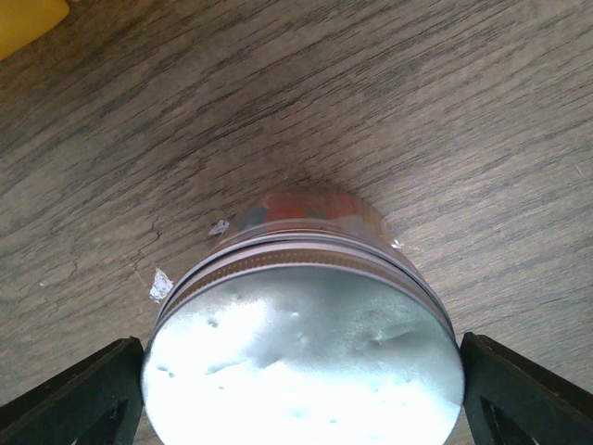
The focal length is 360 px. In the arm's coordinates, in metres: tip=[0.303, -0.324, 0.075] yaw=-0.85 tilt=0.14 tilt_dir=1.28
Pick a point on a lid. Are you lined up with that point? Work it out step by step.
Lid: pixel (299, 352)
Spot straight below the gripper: (302, 358)
Offset right in the picture: about 0.000 m
Offset up in the picture: about 0.007 m
Picture right, in the arm's axes = (cos(yaw), sin(yaw)) = (cos(-0.85), sin(-0.85)) = (0.660, -0.751)
Picture up, in the arm's axes = (-sin(yaw), cos(yaw)) = (0.751, 0.660)
Move = offset right * picture right + offset up * picture up = 0.000 * (0.660, -0.751) + 0.007 * (0.751, 0.660) = (0.005, 0.005) m
Goal = tip + move = (0.303, -0.324) + (0.005, 0.005) = (0.308, -0.319) m
Length of the move = sqrt(0.005^2 + 0.005^2) = 0.007 m
Lined up (within 0.02 m)? 0.007 < 0.02, so yes
